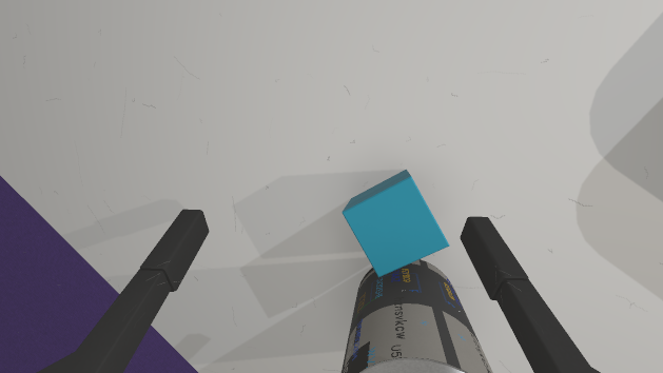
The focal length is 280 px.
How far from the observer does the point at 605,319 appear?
0.191 m

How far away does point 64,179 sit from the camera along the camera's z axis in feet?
0.865

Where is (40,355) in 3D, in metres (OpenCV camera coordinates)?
(-1.333, 0.777, 1.296)

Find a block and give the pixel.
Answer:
(393, 223)

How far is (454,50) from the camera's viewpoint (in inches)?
7.26

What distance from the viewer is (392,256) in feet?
0.546

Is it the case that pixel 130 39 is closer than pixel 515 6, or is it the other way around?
pixel 515 6

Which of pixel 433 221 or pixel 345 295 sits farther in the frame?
pixel 345 295

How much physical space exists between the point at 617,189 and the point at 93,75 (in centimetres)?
40.3

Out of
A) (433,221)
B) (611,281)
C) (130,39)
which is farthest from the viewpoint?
(130,39)

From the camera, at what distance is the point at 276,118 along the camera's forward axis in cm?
21.5

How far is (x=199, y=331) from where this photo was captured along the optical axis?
25.9 cm

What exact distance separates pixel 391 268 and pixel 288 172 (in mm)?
106

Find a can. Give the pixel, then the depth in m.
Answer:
[411, 327], 0.128 m

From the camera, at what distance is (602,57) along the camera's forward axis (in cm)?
17.0

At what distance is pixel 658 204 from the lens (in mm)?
175

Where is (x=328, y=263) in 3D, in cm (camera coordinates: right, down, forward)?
(-0.2, 6.2, 22.4)

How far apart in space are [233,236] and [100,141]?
0.147 meters

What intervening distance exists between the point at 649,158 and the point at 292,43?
24.4cm
